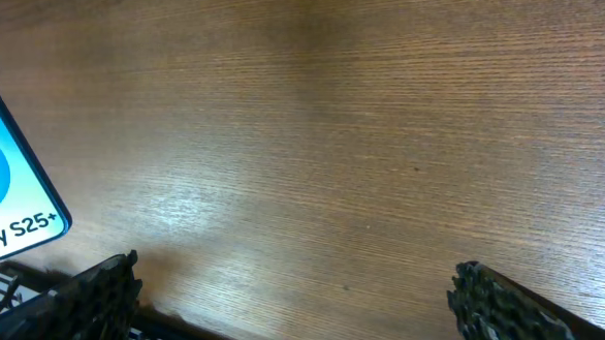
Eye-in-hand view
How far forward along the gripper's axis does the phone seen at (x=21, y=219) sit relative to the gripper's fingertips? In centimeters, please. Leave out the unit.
8.0

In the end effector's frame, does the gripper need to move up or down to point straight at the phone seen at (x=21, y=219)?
down

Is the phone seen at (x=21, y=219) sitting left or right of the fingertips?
left

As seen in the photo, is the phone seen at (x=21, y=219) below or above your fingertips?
above

